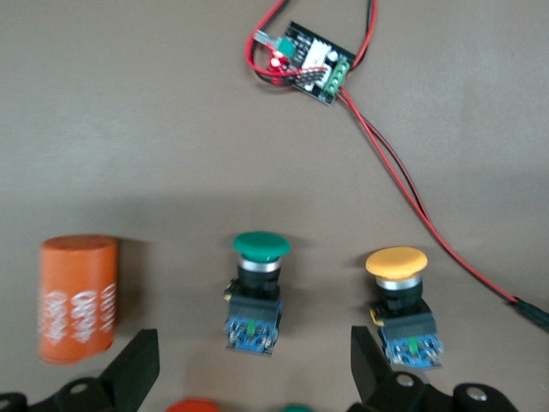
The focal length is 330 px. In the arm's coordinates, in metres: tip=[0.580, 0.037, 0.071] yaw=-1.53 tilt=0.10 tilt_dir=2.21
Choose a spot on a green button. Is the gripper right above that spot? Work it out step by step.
Green button: pixel (256, 295)
Where the gripper would land: (268, 291)
Gap right in the image ≈ -0.008 m
Gap up in the image ≈ -0.004 m
Image right, in the arm's axes = (cos(yaw), sin(yaw)) = (cos(-1.53), sin(-1.53)) = (0.041, -0.999)
Image up, in the arm's axes = (-sin(yaw), cos(yaw)) = (0.999, 0.041)
Move = gap right × image right + gap up × image up = -0.008 × (0.041, -0.999) + (-0.004) × (0.999, 0.041) = (-0.004, 0.008) m
New position = tip + move = (0.580, 0.037) + (-0.004, 0.008) = (0.576, 0.045) m
Distance to move = √((-0.004)² + 0.008²) = 0.009 m
Lined up (within 0.02 m)? 0.009 < 0.02, so yes
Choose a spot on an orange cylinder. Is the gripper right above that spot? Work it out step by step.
Orange cylinder: pixel (78, 299)
Where the gripper would land: (268, 291)
Gap right in the image ≈ -0.127 m
Gap up in the image ≈ -0.004 m
Image right, in the arm's axes = (cos(yaw), sin(yaw)) = (cos(-1.53), sin(-1.53)) = (0.041, -0.999)
Image up, in the arm's axes = (-sin(yaw), cos(yaw)) = (0.999, 0.041)
Move = gap right × image right + gap up × image up = -0.127 × (0.041, -0.999) + (-0.004) × (0.999, 0.041) = (-0.009, 0.127) m
New position = tip + move = (0.580, 0.037) + (-0.009, 0.127) = (0.571, 0.164) m
Distance to move = √((-0.009)² + 0.127²) = 0.127 m
Lined up (within 0.02 m)? 0.127 ≥ 0.02, so no
